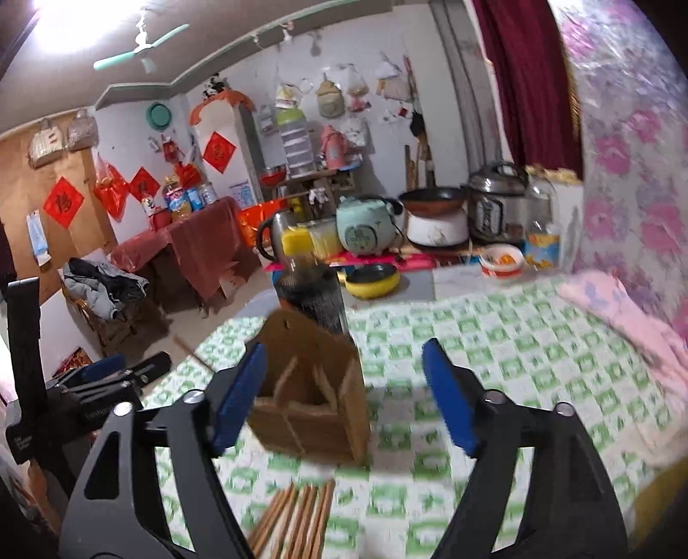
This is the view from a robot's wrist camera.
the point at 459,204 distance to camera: 79.5cm
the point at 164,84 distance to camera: 170.0cm
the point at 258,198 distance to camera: 235.7cm
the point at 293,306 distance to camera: 27.4cm
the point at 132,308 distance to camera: 141.3cm
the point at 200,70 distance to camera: 178.4cm
